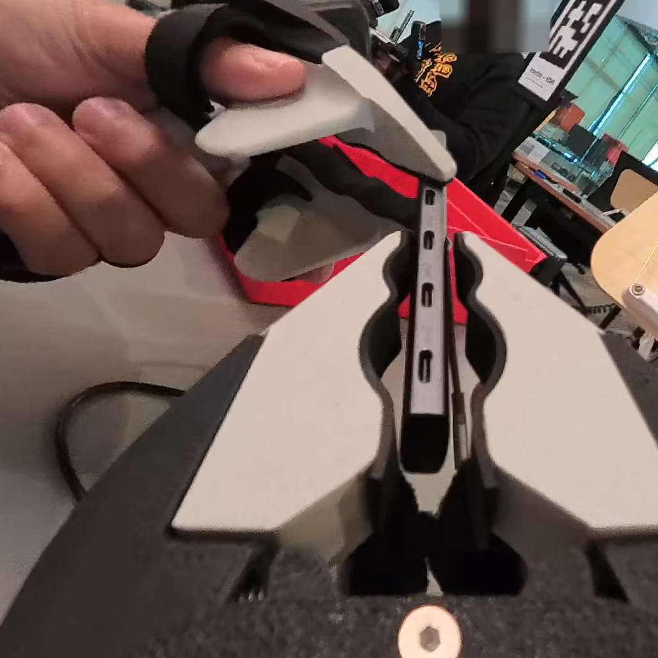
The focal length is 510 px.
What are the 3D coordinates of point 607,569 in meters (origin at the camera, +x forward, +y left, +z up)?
(0.057, -0.033, -0.029)

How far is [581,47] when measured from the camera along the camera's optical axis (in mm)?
871

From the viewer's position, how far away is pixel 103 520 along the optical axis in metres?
0.074

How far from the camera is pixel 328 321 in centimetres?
10.1

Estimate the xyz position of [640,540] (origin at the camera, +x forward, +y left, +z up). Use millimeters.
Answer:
(58, -38, -26)

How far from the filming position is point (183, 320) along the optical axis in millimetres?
331

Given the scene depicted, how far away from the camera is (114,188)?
17.8 centimetres

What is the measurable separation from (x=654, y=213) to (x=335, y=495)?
519mm

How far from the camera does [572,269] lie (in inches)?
132.97

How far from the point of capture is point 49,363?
267 mm

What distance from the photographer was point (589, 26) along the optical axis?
2.847 ft

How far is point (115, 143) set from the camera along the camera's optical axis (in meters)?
0.172

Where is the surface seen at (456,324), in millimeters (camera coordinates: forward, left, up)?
(505, -133, 6)

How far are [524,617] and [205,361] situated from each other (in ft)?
0.897
